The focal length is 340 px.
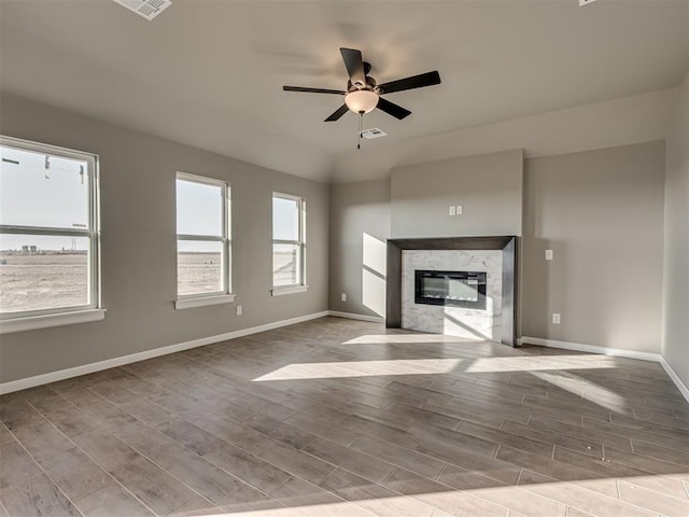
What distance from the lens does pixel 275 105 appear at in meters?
3.84

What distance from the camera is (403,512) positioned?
5.37 feet

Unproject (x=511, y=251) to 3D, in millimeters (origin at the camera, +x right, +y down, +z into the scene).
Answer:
(2234, -93, 4516)

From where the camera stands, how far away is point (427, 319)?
17.6 ft

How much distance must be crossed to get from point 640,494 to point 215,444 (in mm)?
2414

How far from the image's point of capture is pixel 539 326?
462cm

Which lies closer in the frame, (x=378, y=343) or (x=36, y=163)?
(x=36, y=163)

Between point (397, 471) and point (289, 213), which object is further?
point (289, 213)

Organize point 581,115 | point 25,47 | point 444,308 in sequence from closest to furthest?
point 25,47, point 581,115, point 444,308

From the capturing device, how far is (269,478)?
6.16ft

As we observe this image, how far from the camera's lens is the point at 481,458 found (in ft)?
6.75

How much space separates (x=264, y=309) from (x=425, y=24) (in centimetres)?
432

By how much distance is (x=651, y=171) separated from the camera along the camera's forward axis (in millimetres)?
3926

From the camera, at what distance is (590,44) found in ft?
8.77

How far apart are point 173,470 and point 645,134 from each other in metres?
5.50

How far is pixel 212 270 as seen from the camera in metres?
4.76

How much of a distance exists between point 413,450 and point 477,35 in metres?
3.01

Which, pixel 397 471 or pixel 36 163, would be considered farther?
pixel 36 163

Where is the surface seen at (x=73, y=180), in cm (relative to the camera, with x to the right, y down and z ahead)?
(-273, -79, 341)

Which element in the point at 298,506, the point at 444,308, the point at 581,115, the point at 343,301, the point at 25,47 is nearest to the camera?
the point at 298,506

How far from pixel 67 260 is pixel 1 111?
4.49 feet

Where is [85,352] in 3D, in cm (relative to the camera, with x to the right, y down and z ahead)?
(-263, 96, 344)

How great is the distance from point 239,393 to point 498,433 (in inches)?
82.7
